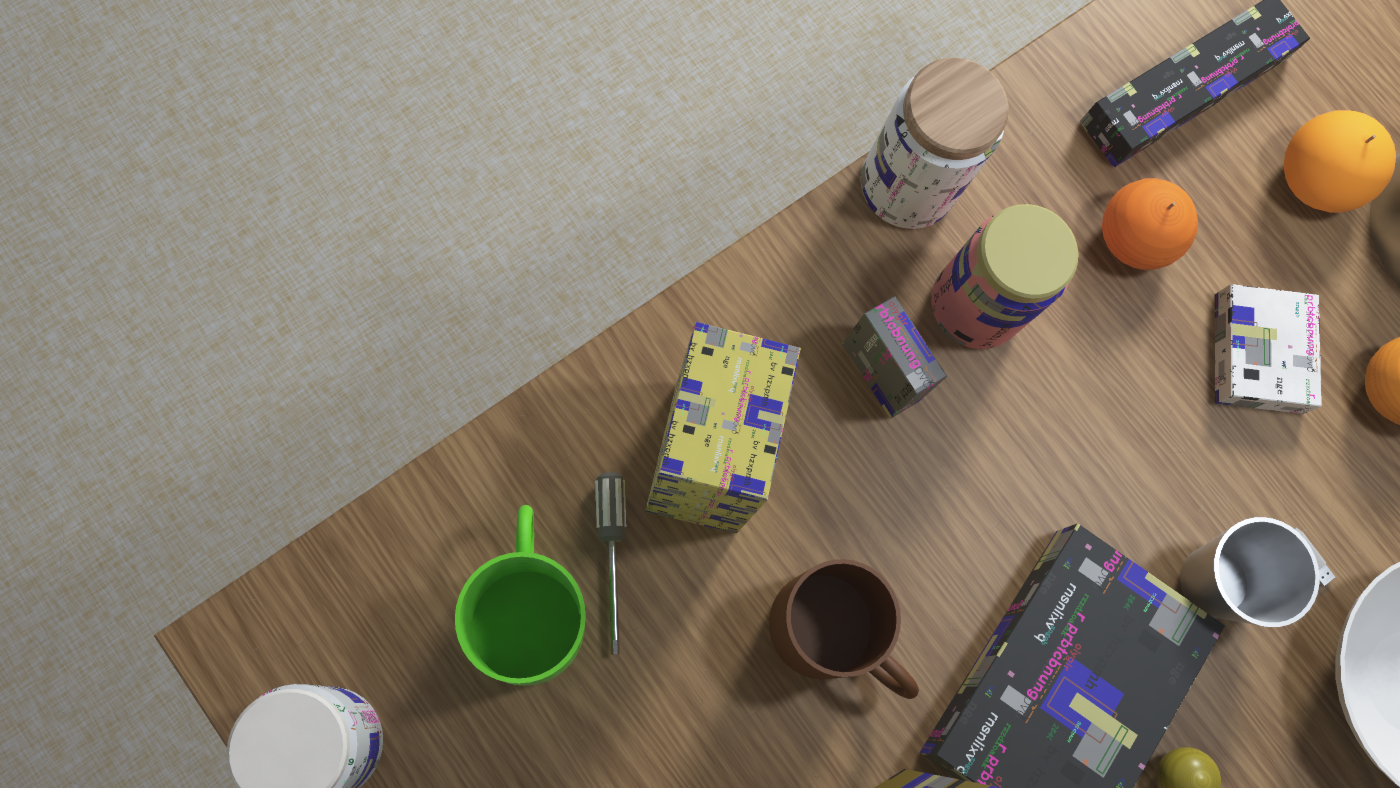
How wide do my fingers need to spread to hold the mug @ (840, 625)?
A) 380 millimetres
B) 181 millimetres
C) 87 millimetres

C)

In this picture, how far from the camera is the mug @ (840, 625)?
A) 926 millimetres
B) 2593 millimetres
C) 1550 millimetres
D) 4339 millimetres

A)

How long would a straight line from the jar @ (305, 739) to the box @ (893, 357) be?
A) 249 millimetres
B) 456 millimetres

B)

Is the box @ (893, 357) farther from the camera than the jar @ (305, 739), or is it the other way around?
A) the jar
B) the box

B)

